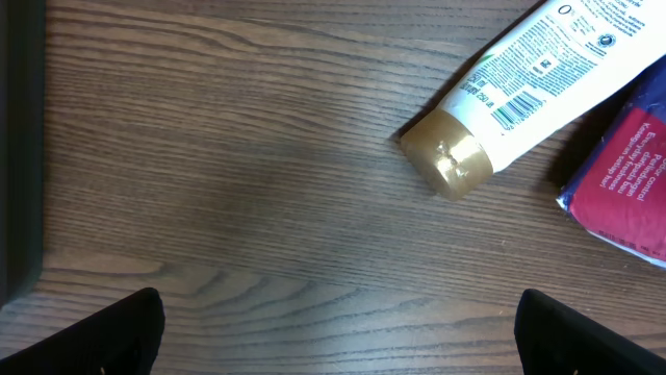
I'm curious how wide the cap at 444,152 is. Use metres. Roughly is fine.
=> 0.04
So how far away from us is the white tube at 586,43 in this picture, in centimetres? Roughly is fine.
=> 17
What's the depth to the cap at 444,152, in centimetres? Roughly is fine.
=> 17
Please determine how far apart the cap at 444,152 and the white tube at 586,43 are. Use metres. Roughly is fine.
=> 0.09
